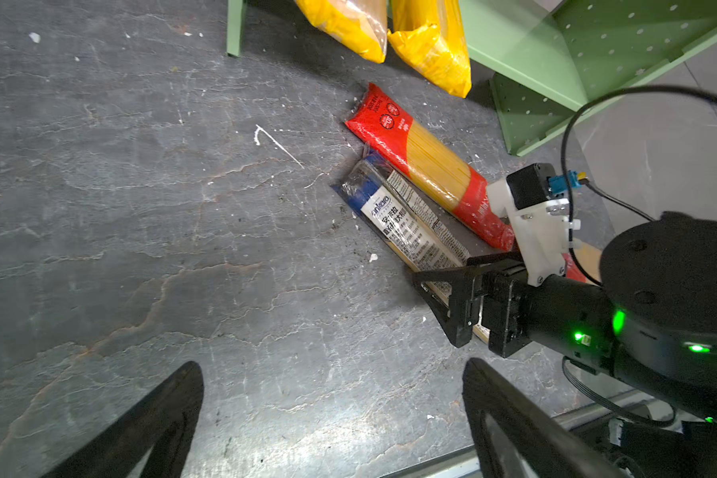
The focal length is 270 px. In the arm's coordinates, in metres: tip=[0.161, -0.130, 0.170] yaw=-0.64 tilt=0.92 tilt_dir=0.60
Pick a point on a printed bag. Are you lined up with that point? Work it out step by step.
Printed bag: pixel (402, 219)
Spot straight below the gripper: (258, 359)
Error right in the image ~ 0.146 m
Error up in the image ~ 0.135 m
Image right, in the arm's axes = (cos(yaw), sin(yaw)) = (cos(-0.64), sin(-0.64)) = (0.802, -0.597)
Image up, in the arm's axes = (-sin(yaw), cos(yaw)) = (0.597, 0.802)
Move = error right * image right + error up * image up = 0.146 * (0.802, -0.597) + 0.135 * (0.597, 0.802) = (0.198, 0.021) m
Target = tip + move = (0.161, -0.130) + (0.198, 0.021) = (0.359, -0.109) m
Distance to move = sqrt(0.198**2 + 0.021**2) = 0.199 m
Lined up (within 0.02 m)? 0.199 >= 0.02, so no
